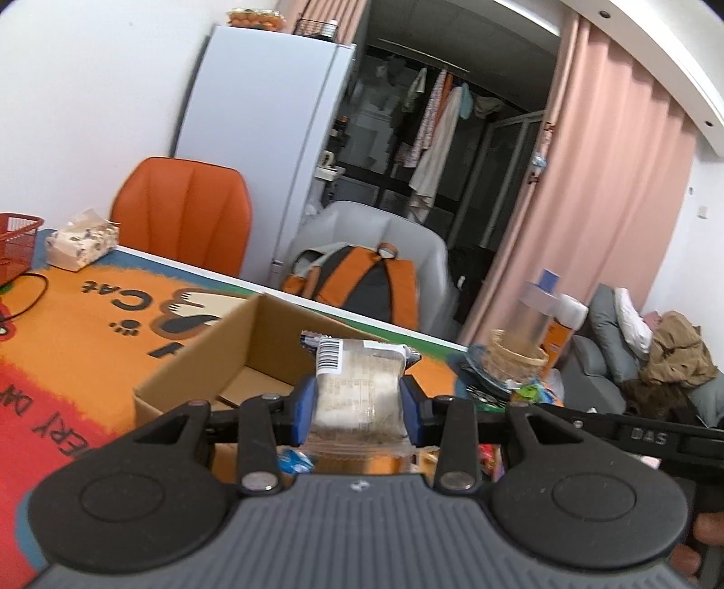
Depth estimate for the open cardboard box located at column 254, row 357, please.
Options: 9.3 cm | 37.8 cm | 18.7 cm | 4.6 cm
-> 37.8 cm
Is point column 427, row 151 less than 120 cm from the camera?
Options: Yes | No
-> No
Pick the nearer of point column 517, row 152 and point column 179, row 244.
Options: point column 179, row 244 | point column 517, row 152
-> point column 179, row 244
